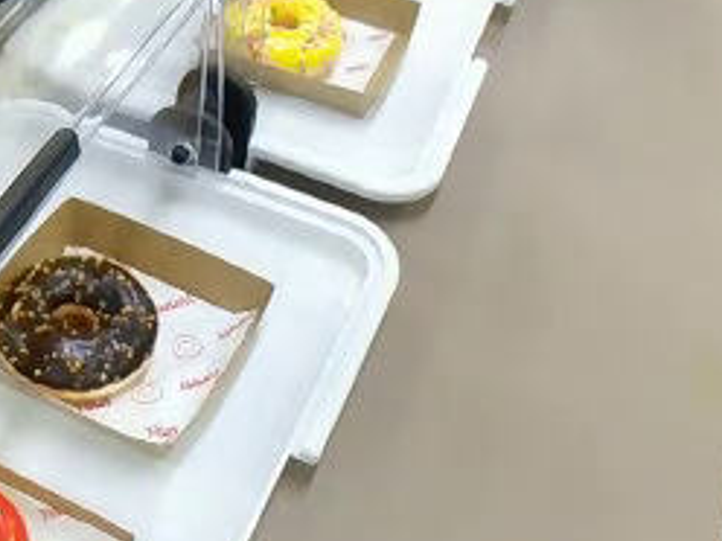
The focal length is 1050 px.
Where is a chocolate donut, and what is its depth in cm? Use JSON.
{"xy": [80, 324], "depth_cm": 58.6}
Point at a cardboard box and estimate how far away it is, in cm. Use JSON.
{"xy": [371, 4], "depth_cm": 79.7}
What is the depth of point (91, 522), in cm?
52.2
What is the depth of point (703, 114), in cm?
80.3
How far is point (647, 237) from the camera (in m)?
0.713
